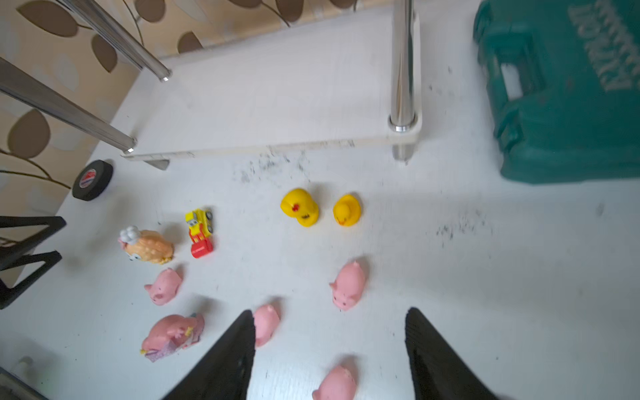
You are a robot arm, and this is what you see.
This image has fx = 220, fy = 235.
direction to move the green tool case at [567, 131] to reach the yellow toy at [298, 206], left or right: left
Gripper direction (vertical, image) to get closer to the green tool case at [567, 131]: up.
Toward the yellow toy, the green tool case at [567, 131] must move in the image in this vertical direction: down.
